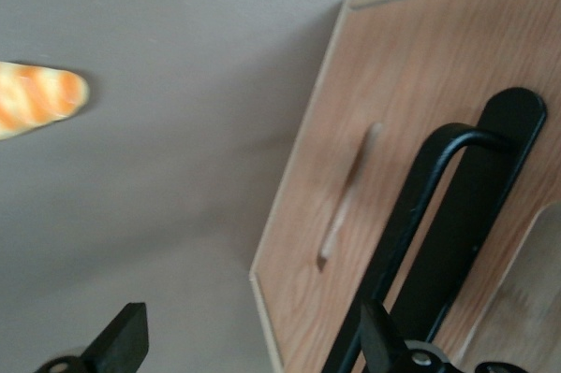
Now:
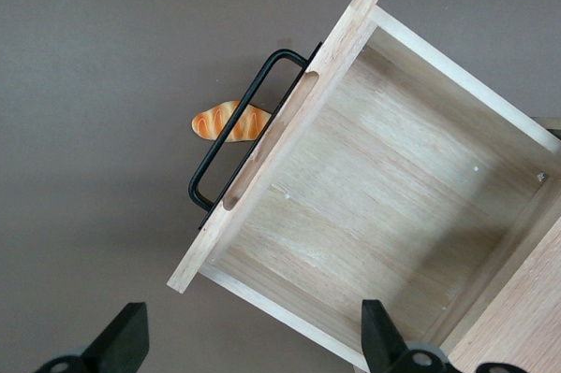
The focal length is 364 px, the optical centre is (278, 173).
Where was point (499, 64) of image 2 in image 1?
out of view
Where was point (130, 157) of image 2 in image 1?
out of view
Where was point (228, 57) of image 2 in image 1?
out of view
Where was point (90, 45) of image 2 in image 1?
out of view
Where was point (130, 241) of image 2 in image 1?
out of view
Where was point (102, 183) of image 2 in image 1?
out of view
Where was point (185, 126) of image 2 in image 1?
out of view
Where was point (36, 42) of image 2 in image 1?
out of view
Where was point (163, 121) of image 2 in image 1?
out of view
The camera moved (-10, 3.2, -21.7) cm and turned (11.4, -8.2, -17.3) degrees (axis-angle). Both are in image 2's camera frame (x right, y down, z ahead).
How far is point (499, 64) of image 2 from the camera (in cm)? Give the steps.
In image 1: out of view, so can't triangulate
Depth by eye ≈ 60.7 cm
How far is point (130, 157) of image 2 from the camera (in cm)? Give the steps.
In image 1: out of view, so can't triangulate
Depth by eye ≈ 63.2 cm
